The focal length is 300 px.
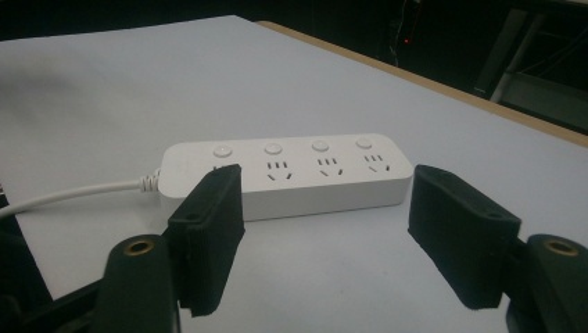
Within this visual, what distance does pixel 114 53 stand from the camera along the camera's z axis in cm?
48.3

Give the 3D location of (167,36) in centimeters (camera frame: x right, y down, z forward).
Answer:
(-24.3, -24.9, 57.7)

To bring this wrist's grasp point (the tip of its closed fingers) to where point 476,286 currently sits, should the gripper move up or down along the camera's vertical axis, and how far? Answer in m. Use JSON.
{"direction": "down", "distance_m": 0.023}

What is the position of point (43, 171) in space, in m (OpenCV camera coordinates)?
(-0.215, 0.004, 0.258)

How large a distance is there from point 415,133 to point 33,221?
380 millimetres

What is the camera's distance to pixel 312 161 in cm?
25.1

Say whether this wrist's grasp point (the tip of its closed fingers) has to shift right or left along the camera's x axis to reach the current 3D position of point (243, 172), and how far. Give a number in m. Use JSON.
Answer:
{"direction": "left", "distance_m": 0.047}

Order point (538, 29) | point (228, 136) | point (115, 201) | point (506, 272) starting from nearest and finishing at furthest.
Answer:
1. point (506, 272)
2. point (115, 201)
3. point (228, 136)
4. point (538, 29)

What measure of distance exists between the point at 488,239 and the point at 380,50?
7.591 feet

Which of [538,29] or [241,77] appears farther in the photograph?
[538,29]

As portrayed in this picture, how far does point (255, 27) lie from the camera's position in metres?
0.70

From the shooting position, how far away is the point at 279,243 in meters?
0.22

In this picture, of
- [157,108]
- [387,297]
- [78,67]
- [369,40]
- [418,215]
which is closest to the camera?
[418,215]

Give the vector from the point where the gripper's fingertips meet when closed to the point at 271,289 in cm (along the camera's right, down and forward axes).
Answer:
(-2.3, 7.3, 8.1)

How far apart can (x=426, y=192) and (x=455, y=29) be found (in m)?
2.04

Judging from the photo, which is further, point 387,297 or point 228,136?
point 228,136

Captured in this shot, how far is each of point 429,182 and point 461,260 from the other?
2.3 centimetres

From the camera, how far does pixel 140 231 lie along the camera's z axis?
21.8 cm

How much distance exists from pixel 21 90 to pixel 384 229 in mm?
441

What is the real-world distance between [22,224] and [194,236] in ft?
0.74

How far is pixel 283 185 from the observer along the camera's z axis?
22.5 centimetres

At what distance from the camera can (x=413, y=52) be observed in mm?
2009

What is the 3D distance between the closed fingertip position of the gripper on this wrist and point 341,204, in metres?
0.14

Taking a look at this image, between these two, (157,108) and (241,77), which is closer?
(157,108)

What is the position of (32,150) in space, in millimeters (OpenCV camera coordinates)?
(-241, -14, 277)

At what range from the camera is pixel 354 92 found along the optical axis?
0.45m

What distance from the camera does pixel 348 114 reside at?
394mm
